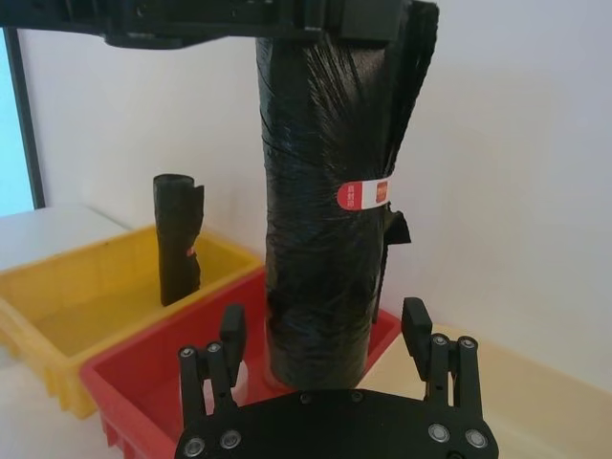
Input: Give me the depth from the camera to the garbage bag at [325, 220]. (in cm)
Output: The camera is 13.9 cm from the garbage bag at [325, 220].
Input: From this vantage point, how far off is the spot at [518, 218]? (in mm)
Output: It's about 323 mm away.
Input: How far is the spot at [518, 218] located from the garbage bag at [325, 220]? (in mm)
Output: Somewhere around 254 mm.
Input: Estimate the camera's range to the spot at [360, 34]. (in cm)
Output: Around 11.4 cm.
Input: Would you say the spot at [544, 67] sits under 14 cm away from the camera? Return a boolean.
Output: False
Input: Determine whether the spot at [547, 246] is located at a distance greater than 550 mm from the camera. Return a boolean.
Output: False
